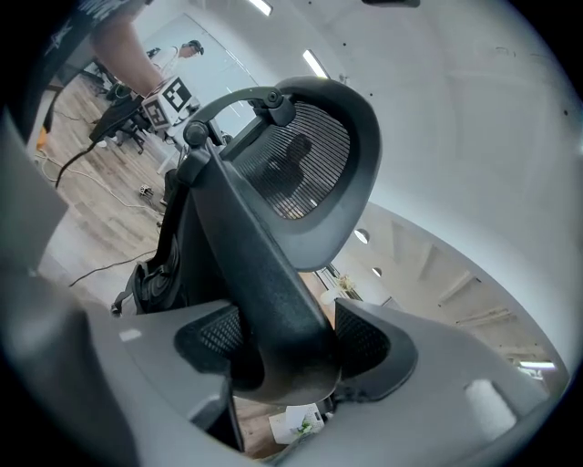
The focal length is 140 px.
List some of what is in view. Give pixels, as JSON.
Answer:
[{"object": "headrest", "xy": [305, 173]}]

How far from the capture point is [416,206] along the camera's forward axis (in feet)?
4.72

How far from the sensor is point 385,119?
186.7cm

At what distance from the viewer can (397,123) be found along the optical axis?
5.716 ft

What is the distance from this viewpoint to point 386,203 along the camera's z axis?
1760 mm
